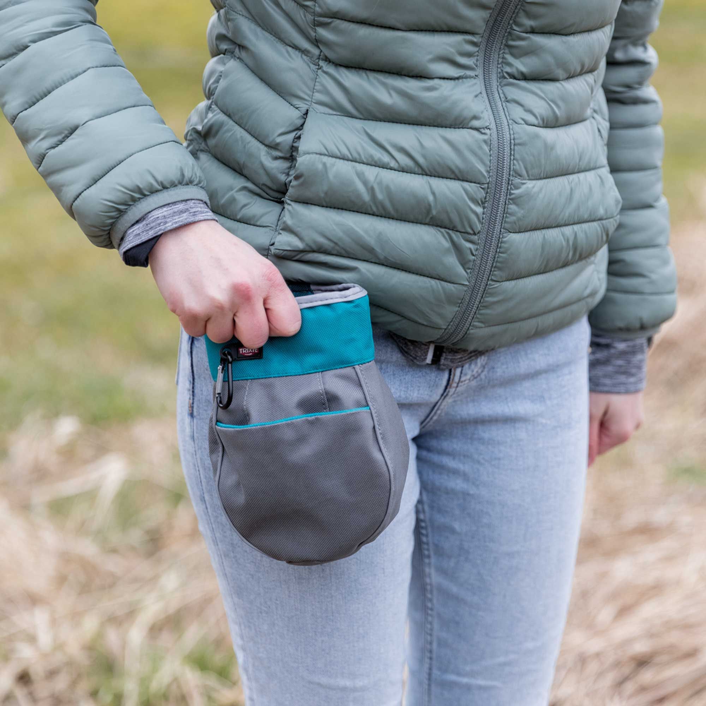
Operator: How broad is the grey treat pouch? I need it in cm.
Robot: 12.1
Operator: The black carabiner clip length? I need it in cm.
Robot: 3.8
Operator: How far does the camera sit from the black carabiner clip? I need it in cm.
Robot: 82.0
